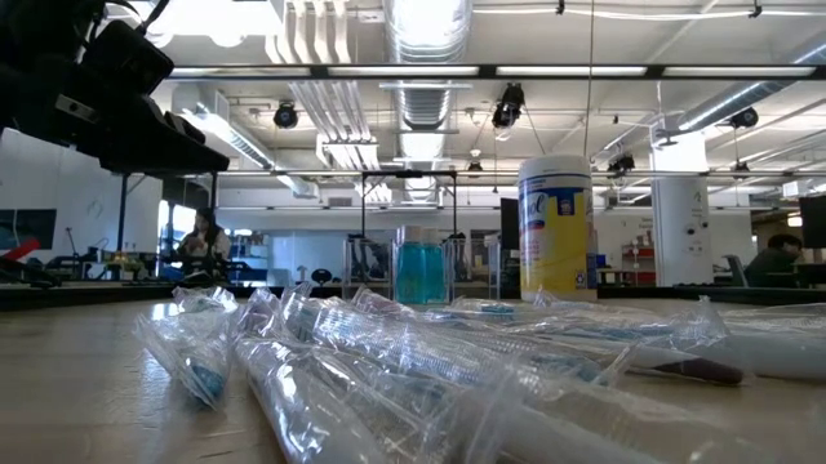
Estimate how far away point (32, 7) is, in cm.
33.6
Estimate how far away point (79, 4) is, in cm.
35.8
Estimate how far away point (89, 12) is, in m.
0.371
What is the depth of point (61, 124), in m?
0.299
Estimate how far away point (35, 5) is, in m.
0.337
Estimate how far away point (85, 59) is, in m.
0.284
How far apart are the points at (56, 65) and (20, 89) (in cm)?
2.6
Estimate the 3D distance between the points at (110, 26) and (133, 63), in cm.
3.0
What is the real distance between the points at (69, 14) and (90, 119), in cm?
11.2
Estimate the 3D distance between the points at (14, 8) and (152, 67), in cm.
9.9
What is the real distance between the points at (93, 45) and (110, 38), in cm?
1.4
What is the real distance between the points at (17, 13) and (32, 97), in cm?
13.7
